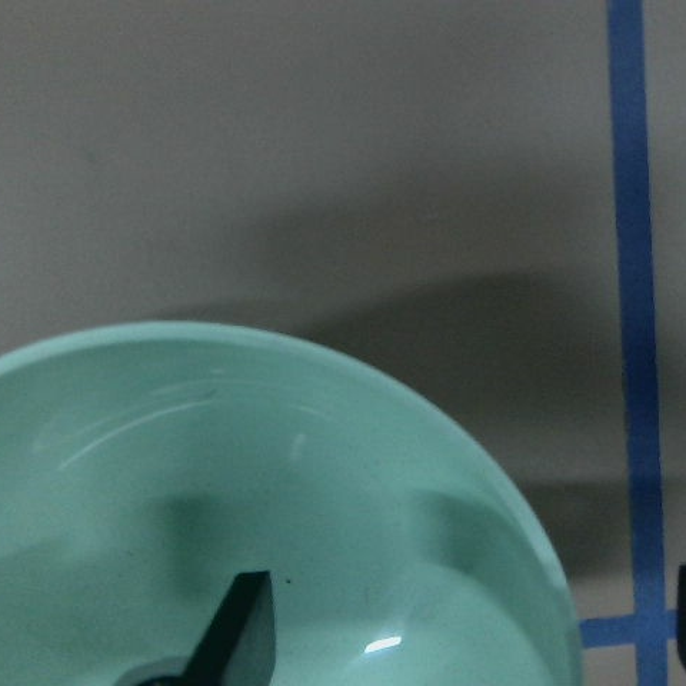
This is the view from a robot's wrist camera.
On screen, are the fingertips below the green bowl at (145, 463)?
Yes.
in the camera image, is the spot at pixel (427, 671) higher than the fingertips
No.
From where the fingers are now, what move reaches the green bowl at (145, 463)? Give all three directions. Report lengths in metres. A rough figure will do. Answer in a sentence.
The move is 0.09 m to the left, 0.02 m up and 0.02 m forward.
